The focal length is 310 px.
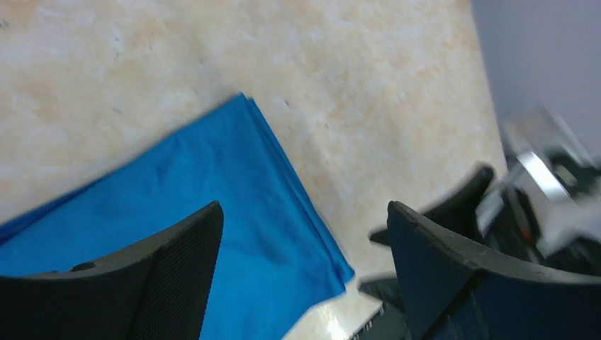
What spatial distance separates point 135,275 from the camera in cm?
7.3

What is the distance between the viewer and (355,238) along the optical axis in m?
0.39

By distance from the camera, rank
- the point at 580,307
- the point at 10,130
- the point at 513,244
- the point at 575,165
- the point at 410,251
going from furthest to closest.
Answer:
the point at 10,130 > the point at 513,244 > the point at 575,165 > the point at 410,251 > the point at 580,307

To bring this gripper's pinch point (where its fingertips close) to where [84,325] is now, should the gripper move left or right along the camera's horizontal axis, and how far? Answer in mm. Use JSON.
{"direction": "left", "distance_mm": 43}

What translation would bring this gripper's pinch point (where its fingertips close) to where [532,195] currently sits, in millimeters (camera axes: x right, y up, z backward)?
(145, 3, -44)

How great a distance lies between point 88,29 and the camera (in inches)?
9.17

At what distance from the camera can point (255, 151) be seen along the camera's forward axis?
0.31 m

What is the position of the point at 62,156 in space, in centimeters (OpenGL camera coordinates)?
(-18.5, 1.1, -23.0)

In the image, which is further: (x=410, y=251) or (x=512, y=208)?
(x=512, y=208)

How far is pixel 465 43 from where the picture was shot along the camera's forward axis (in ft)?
1.58

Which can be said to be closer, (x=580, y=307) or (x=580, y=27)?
(x=580, y=307)

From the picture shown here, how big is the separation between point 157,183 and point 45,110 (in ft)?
0.31

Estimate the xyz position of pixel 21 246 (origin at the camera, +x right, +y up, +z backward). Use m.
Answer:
(-0.206, -0.056, -0.220)

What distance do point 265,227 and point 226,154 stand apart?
0.280ft

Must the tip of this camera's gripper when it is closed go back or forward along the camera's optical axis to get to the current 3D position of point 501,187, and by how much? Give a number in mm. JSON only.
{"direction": "forward", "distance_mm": 79}

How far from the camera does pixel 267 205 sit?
0.32m

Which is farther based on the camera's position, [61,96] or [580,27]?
[580,27]

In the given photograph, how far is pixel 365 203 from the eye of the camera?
393 millimetres

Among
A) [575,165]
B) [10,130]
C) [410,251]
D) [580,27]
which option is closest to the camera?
[410,251]

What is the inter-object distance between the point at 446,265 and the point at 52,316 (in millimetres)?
90

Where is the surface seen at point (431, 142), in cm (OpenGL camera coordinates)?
(18.6, 4.1, -45.3)

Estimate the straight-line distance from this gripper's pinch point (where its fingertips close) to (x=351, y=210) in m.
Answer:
0.24

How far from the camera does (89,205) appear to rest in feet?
0.78

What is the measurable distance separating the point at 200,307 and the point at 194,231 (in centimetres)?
3.2

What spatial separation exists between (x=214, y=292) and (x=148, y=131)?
0.536 feet

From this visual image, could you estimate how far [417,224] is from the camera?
0.11 metres

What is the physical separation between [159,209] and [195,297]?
0.580ft
